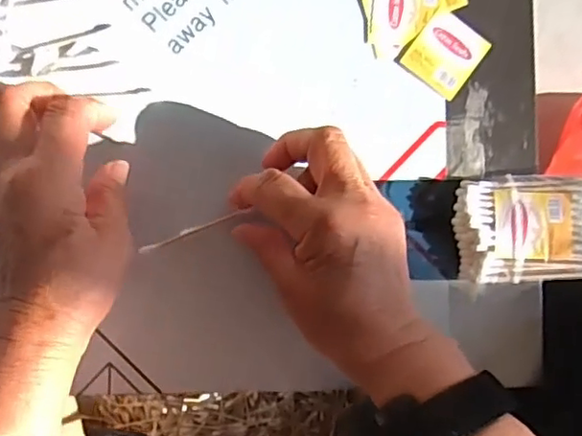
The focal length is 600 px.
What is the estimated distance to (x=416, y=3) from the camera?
38.1 centimetres

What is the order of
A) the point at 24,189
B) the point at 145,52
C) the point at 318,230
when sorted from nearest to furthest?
the point at 24,189, the point at 318,230, the point at 145,52

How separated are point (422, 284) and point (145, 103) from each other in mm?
198

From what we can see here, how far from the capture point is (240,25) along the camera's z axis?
0.37m

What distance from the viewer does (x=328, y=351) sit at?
30.2 centimetres

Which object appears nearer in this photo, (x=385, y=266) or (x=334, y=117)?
(x=385, y=266)

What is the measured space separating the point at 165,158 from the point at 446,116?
0.569ft

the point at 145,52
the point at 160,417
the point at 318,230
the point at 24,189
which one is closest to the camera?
the point at 24,189

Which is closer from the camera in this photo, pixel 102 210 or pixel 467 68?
pixel 102 210

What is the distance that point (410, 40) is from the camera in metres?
0.38

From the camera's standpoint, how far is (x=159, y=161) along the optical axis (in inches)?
14.49

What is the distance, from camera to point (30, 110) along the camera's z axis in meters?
0.29

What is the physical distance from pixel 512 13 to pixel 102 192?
0.27 m

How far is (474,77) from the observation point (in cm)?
38.4

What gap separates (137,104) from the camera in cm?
35.3

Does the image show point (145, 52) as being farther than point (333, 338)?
Yes

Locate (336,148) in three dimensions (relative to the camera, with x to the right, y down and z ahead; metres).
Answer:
(0.022, -0.035, 0.313)

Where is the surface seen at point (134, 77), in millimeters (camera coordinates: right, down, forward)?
(-93, -83, 354)

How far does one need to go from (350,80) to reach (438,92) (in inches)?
2.15

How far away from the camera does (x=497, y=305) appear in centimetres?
36.7

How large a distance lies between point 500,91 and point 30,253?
0.29 meters

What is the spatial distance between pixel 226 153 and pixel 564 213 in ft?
0.66

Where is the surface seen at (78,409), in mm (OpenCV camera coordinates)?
(-261, 235, 697)
